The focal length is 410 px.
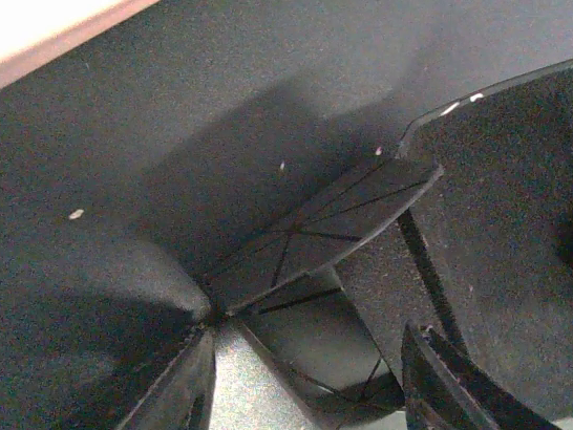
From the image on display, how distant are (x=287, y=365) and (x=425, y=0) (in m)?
0.11

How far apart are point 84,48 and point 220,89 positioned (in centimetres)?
2.8

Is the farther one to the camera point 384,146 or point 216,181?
point 384,146

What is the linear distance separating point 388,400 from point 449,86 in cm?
9.9

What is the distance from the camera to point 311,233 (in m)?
0.09

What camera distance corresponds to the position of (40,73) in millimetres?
76

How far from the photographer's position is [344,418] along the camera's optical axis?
11.9cm

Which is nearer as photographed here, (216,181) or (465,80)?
(216,181)

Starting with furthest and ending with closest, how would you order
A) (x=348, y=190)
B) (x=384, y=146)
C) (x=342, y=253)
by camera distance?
1. (x=384, y=146)
2. (x=348, y=190)
3. (x=342, y=253)

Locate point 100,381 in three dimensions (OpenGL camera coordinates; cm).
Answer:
(-4.0, -3.6, -9.0)

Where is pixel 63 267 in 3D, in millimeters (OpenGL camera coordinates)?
(-44, -11, -84)

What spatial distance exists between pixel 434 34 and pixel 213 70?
0.242ft

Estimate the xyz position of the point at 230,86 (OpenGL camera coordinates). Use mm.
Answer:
(-13, 30, -95)

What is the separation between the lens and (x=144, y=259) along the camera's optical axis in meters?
0.09

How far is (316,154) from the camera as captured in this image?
109 millimetres

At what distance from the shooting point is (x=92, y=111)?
0.269 ft

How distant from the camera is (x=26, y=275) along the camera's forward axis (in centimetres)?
8.1

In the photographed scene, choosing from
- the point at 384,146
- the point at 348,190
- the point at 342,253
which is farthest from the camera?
the point at 384,146

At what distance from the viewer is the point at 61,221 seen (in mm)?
82

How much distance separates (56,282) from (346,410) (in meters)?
0.08

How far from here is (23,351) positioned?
0.08m

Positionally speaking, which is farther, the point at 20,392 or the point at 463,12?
the point at 463,12

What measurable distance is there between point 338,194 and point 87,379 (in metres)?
0.07
